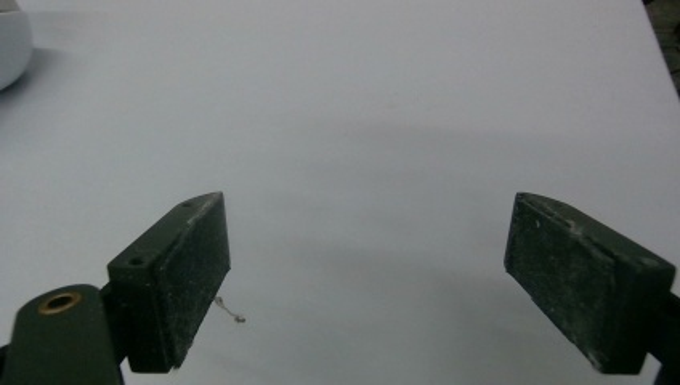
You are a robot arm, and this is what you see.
Give me the range from the camera to pixel (x=554, y=194). Measure in centimeters. 13.4
Which one is farther, camera-wise: pixel (x=363, y=190) or pixel (x=137, y=93)? pixel (x=137, y=93)
Tell me how far into the scene pixel (x=453, y=111) sits, measured from the camera. Measure in centimeters. 16.1
Is pixel (x=183, y=61) set back farther from the camera than pixel (x=377, y=159)? (yes/no) Yes
How far is pixel (x=297, y=247) from me, looking through this camera, in centimeters? 13.7
what's the real distance pixel (x=377, y=159) to pixel (x=297, y=247)
Measure in centimeters. 5.1
Distance between pixel (x=183, y=61) and pixel (x=363, y=190) please
Measure in centimeters. 14.4
